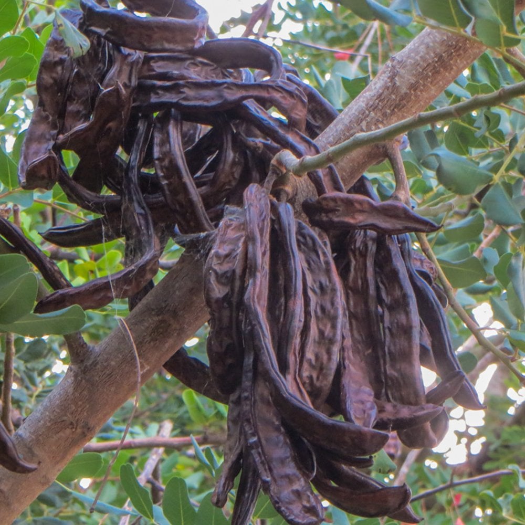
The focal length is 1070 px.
[request] Compute the depth of the carob pod at (265, 352) in camera coordinates.
[A] 1063 mm
[B] 570 mm
[reply] B
[request] Quick check: how far is the carob pod at (265, 352) from the oval green leaf at (136, 492)?
[A] 400 mm
[B] 255 mm
[reply] B
[request] In this picture, how far from the camera is the oval green leaf at (136, 492)?
[A] 386 mm
[B] 192 mm
[C] 775 mm
[reply] C
